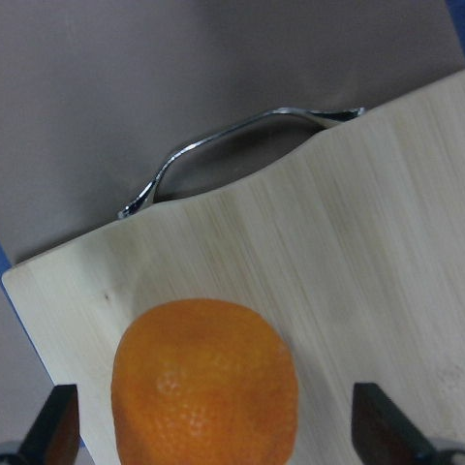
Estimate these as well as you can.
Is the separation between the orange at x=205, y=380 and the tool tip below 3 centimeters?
yes
